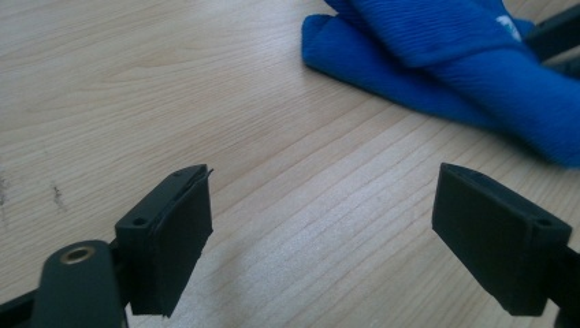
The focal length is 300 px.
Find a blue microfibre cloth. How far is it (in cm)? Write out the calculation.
Position in the image: (344, 53)
Edge pixels: (303, 30), (501, 129)
Apparent size = √((501 − 303)² + (129 − 30)²) = 221 px
Real size ≈ 12.6 cm
Distance = focal length × real size ÷ apparent size = 300 × 12.6 ÷ 221 = 17.1 cm
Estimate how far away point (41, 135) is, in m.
0.152
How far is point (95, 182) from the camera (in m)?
0.139
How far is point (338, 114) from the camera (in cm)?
16.5
